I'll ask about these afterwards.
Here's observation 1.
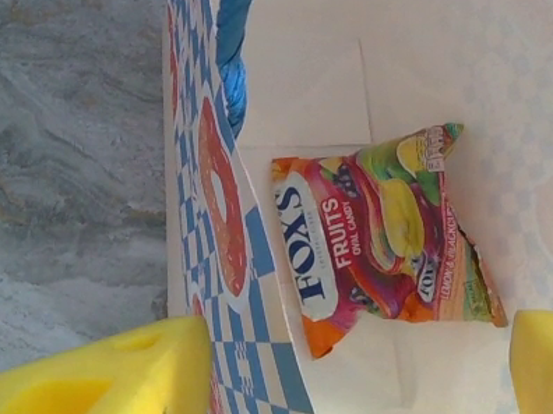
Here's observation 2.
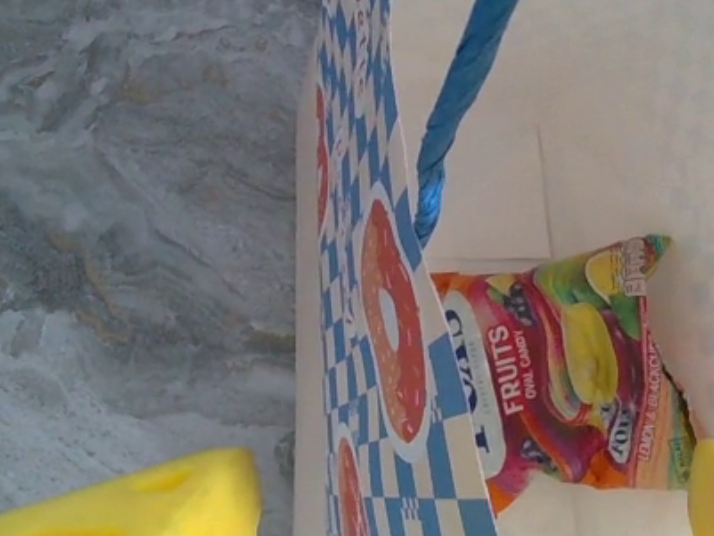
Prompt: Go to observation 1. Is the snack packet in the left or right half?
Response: right

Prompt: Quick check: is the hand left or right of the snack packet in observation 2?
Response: left

